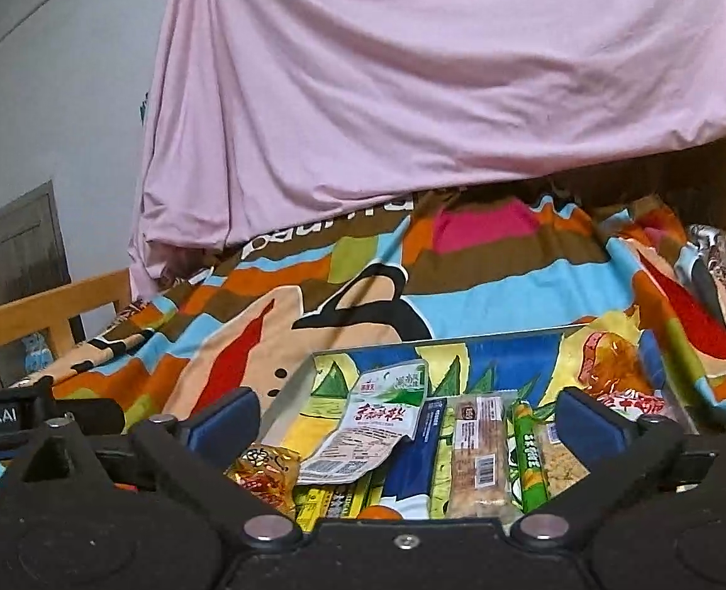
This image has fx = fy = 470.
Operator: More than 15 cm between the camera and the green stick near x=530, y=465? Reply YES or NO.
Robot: YES
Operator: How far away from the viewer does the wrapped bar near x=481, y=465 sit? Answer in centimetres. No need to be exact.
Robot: The camera is 31 cm from the wrapped bar near x=481, y=465.
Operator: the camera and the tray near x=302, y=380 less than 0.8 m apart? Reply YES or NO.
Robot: YES
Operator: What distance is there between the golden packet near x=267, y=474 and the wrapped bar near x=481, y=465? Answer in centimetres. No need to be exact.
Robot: About 17 cm apart.
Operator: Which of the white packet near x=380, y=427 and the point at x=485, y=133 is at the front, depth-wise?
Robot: That would be the white packet near x=380, y=427.
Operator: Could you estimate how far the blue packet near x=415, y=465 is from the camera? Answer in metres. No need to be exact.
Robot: 0.36 m from the camera.
